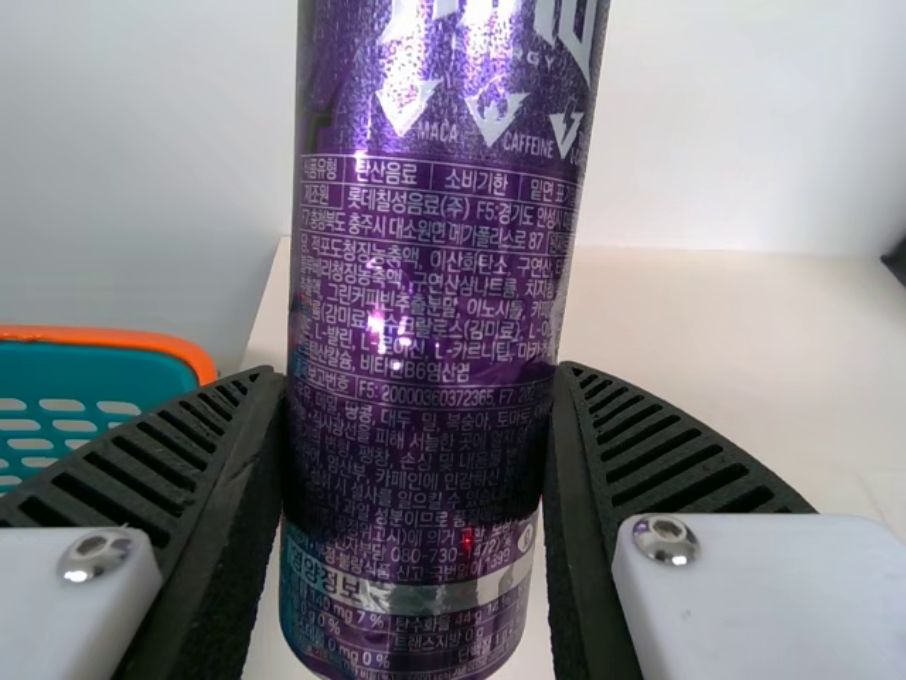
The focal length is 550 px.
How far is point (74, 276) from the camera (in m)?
0.451
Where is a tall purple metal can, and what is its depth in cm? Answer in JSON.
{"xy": [445, 112], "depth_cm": 8.4}
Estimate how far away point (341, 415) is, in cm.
9.6
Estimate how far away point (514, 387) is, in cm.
9.8
